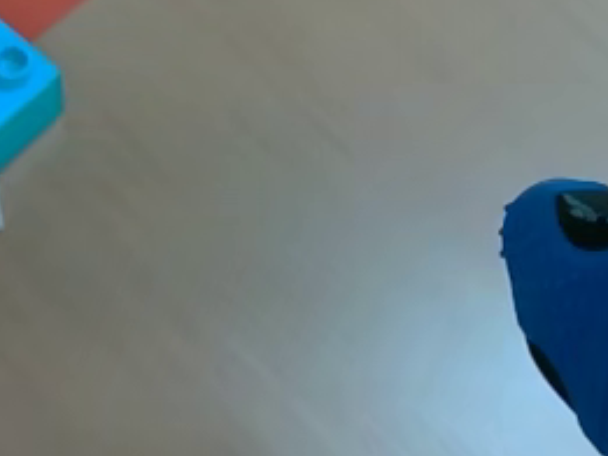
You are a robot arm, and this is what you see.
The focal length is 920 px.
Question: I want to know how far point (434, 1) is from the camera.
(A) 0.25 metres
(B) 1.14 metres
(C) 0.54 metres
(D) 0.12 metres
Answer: (A)

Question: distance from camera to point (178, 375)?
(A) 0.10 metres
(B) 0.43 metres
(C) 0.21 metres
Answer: (C)

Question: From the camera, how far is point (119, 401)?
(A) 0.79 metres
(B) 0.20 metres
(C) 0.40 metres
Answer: (B)

